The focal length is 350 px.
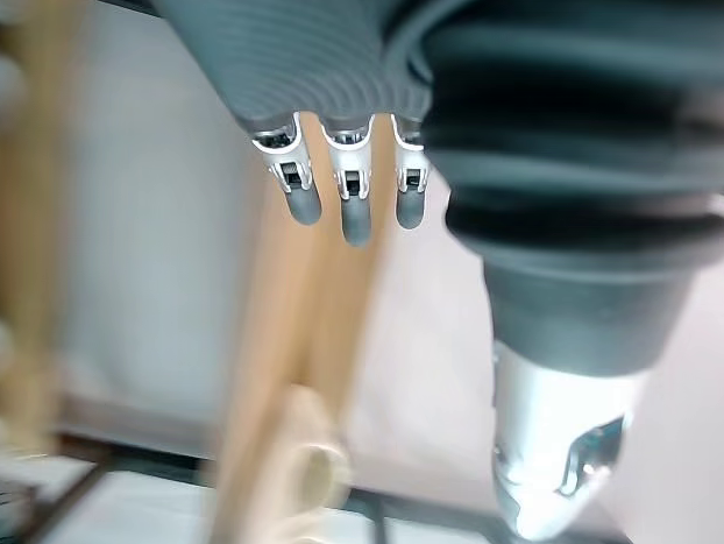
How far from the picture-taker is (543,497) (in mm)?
87

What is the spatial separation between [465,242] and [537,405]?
0.118 ft

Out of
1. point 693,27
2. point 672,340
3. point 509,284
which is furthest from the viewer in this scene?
point 672,340

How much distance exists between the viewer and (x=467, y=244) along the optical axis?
60mm

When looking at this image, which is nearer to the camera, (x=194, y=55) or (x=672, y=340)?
(x=194, y=55)

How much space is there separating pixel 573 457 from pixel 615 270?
0.158 ft

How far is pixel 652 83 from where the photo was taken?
0.041 metres

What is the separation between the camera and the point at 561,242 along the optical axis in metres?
0.048

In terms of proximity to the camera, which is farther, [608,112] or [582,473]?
[582,473]

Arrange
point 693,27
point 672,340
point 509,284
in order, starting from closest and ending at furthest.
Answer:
point 693,27 < point 509,284 < point 672,340

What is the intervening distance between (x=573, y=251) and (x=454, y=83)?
2.9 centimetres

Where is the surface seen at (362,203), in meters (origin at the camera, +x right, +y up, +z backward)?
(0.001, 0.033, -0.169)

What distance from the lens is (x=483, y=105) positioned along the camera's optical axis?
0.048 metres

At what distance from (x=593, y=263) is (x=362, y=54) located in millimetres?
45

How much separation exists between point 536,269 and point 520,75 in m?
0.026

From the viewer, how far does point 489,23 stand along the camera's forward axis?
4.4cm

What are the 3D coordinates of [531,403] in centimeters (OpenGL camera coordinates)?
(3.4, -2.6, -6.8)

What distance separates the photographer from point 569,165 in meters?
0.044

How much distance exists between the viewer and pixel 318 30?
0.177 ft

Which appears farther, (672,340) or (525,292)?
(672,340)

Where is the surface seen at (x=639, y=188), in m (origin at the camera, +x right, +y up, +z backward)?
(0.036, 0.011, -0.045)

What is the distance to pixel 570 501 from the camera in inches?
3.47

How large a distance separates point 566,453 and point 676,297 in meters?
0.041
